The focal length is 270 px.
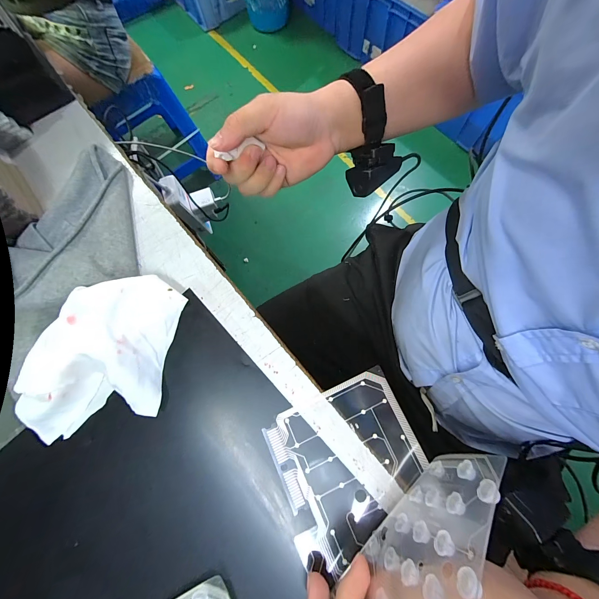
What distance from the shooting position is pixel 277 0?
1.420 meters

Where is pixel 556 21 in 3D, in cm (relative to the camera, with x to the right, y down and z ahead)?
(14.3, -15.5, 14.5)

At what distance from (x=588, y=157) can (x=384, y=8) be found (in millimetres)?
1650

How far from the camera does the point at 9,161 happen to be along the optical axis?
285mm

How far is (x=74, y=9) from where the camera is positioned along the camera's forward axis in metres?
0.640

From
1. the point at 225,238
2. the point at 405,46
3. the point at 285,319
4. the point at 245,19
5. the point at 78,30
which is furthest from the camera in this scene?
the point at 245,19

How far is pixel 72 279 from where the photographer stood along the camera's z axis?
0.229 m

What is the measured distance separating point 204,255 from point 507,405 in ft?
1.120

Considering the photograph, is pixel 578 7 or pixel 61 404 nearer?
pixel 578 7

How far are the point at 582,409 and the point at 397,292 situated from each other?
0.223 m

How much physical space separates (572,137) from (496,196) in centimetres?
6.4

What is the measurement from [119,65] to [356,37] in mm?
1217

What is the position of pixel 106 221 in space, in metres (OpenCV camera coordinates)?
(-0.177, -0.072, 0.254)

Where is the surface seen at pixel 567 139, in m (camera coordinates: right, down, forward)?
(0.152, -0.091, 0.149)

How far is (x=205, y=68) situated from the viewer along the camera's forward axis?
59.23 inches

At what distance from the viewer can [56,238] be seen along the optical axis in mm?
254

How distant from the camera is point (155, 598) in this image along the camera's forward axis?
0.663ft

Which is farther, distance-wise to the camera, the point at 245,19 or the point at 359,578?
the point at 245,19

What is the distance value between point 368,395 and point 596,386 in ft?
0.513

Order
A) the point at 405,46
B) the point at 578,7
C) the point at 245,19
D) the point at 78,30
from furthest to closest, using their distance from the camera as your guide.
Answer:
1. the point at 245,19
2. the point at 78,30
3. the point at 405,46
4. the point at 578,7

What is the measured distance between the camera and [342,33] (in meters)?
1.411

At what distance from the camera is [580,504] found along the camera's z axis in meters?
0.359

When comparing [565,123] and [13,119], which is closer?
[565,123]
